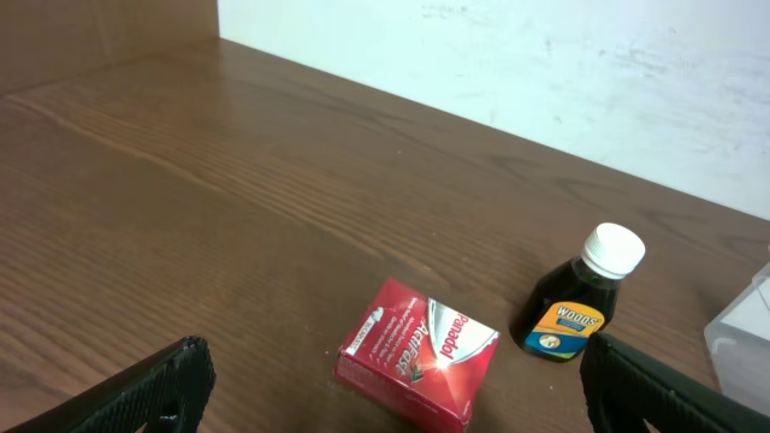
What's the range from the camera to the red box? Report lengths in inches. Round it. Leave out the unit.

10

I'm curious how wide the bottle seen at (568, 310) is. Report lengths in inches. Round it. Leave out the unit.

2

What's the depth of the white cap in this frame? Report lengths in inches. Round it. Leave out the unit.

9

